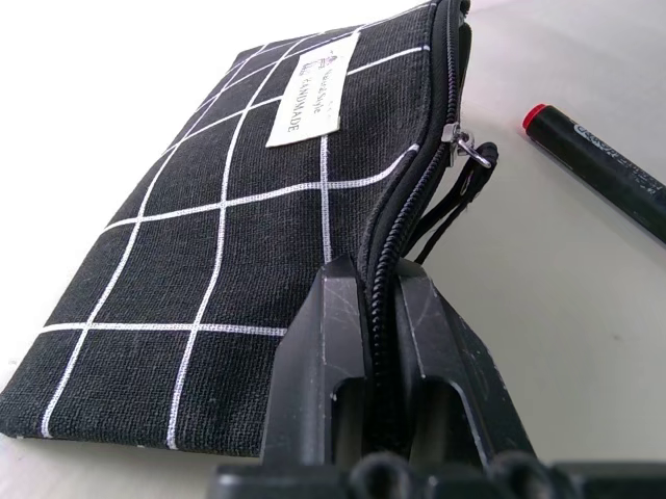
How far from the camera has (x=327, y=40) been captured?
161 millimetres

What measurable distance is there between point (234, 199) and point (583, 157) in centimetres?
17.6

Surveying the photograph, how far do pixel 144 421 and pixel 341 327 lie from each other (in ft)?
0.22

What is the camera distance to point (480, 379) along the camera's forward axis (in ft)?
0.20

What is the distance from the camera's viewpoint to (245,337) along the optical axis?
10.3 centimetres

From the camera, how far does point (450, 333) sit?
6.5cm

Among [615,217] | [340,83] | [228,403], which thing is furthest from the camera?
[615,217]

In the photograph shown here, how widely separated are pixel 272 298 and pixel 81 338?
0.06 meters

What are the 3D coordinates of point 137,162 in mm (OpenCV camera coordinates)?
(-79, -36, 166)

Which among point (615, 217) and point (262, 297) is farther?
point (615, 217)

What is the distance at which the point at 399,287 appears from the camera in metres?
0.08

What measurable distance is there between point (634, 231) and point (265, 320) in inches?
7.35

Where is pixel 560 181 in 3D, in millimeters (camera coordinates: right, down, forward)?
(116, -35, 208)

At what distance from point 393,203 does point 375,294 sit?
26mm

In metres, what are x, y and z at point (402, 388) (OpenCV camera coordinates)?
(0.011, 0.022, 0.065)

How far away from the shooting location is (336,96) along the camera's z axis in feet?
0.44

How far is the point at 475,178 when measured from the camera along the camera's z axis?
0.381 ft

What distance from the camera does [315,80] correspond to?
14.5 cm

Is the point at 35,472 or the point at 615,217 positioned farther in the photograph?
the point at 615,217

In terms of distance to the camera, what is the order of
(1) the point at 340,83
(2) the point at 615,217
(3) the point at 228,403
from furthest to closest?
(2) the point at 615,217 > (1) the point at 340,83 > (3) the point at 228,403

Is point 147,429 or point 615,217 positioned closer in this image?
point 147,429

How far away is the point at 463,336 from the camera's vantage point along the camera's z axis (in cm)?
6.5
